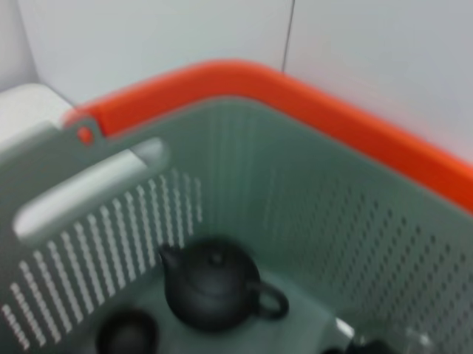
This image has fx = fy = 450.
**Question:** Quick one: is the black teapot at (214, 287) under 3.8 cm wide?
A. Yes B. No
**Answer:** B. No

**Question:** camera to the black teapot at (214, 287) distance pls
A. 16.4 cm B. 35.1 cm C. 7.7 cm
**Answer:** B. 35.1 cm

